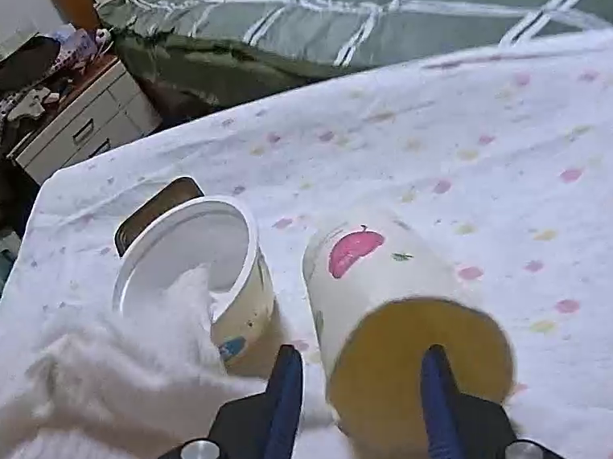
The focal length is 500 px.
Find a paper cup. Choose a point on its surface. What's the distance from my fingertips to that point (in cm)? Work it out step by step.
Where the fingertips would meet: at (363, 375), depth: about 12.9 cm
Paper cup: at (384, 298), depth: about 13.2 cm
Forward = object depth - fingertip depth = 13.2 - 12.9 = 0.3 cm
Right of the fingertips: about 0.6 cm
Down from the fingertips: about -2.1 cm
Distance = sqrt(forward^2 + right^2 + down^2) = sqrt(0.3^2 + 0.6^2 + (-2.1)^2) = 2.2 cm
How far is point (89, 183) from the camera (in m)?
0.418
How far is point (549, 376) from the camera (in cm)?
18.4
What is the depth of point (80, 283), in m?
0.348
